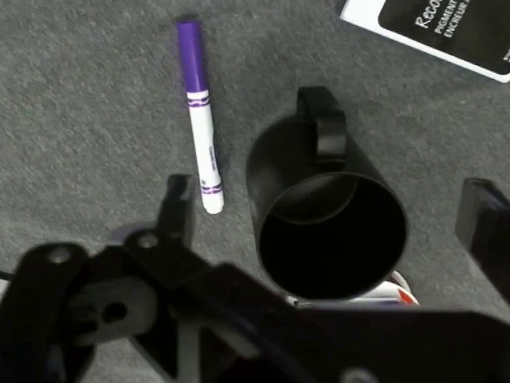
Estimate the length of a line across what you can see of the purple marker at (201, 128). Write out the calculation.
Physical size ≈ 14.3 cm
Edge pixels: (187, 20), (213, 214)
Size in pixels = sqrt((213 - 187)^2 + (214 - 20)^2) = 196 px
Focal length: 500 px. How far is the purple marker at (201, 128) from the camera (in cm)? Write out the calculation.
Distance = focal length * physical size / size in pixels = 500 * 14.3 / 196 = 36.5 cm
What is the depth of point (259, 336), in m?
0.079
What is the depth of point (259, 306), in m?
0.086
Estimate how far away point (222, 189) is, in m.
0.375
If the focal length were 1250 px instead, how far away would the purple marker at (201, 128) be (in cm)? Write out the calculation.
Distance = focal length * physical size / size in pixels = 1250 * 14.3 / 196 = 91.2 cm
